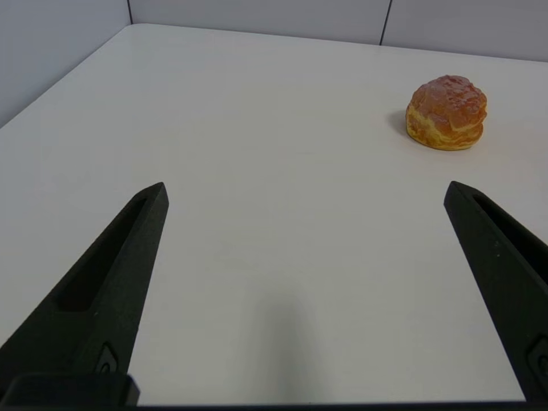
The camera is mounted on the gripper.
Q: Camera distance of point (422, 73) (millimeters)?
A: roughly 513 millimeters
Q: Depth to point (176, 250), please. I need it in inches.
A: roughly 9.4 inches
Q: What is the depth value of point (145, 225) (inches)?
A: roughly 4.0 inches
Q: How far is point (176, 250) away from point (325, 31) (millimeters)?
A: roughly 487 millimeters
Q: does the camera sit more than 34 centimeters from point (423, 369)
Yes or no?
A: no
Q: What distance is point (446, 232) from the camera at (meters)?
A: roughly 0.268 meters
